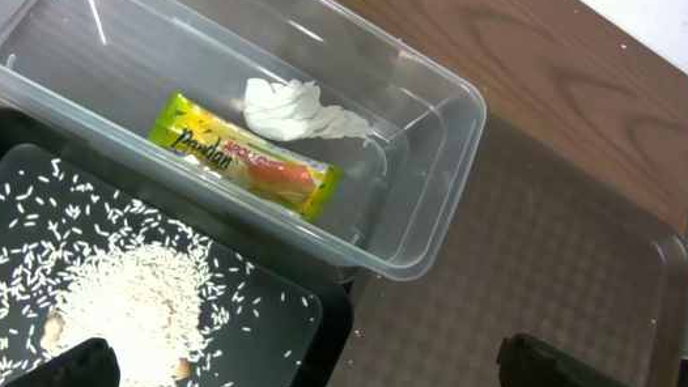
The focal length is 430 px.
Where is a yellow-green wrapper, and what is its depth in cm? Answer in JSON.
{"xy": [294, 181], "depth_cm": 31.0}
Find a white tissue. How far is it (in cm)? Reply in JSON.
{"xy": [285, 115], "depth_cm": 30.4}
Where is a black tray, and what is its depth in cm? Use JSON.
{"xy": [1, 144], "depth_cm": 28.0}
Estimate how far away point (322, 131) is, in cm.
32.1
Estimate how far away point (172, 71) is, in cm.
32.4
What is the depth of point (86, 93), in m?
0.306
